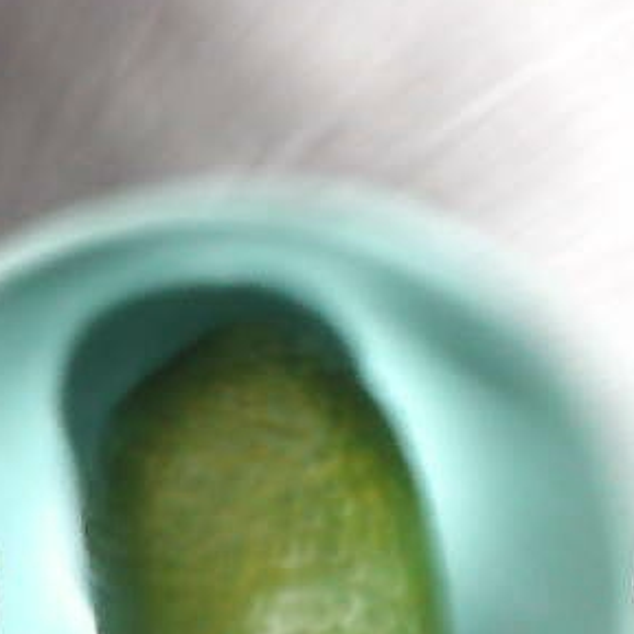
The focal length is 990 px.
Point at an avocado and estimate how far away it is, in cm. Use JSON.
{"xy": [270, 597], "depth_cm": 14.3}
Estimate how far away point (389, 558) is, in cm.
15.1
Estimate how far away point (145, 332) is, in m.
0.17
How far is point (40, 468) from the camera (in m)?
0.17
